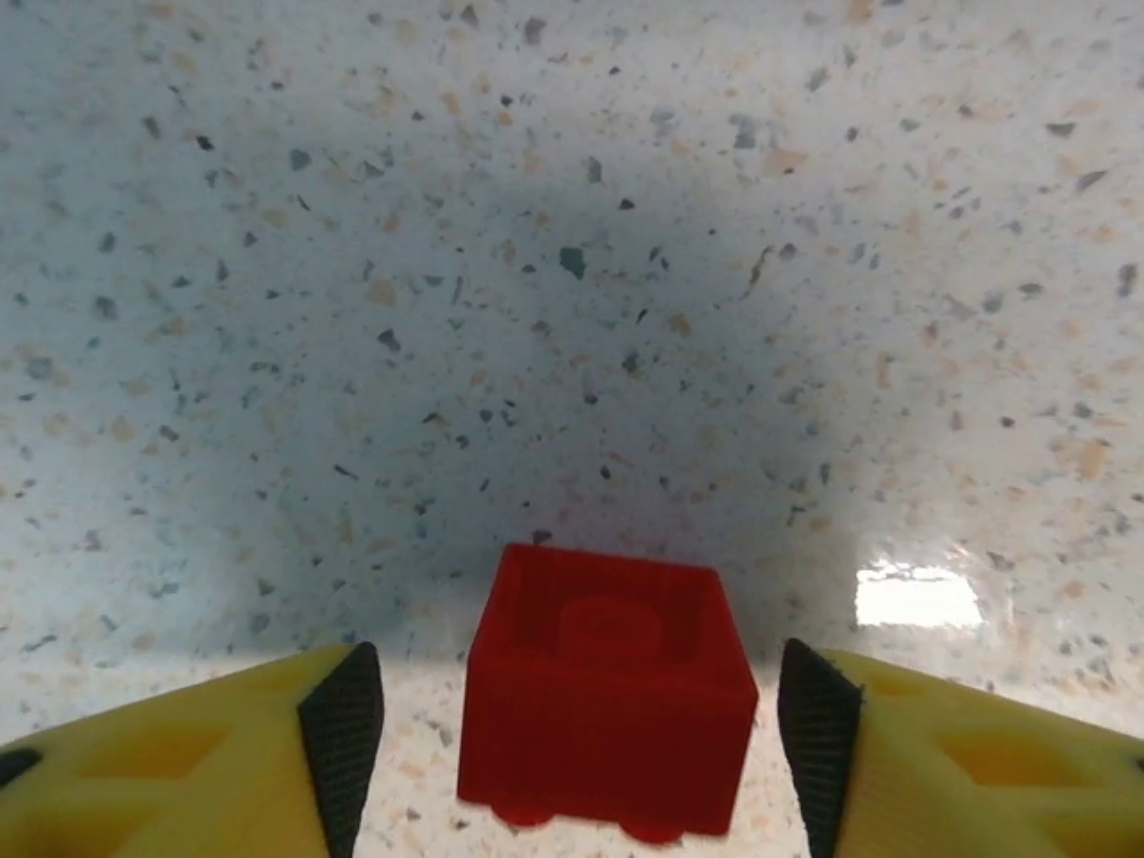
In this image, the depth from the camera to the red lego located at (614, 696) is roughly 7.5 centimeters.
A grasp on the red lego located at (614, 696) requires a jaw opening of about 3.1 centimeters.
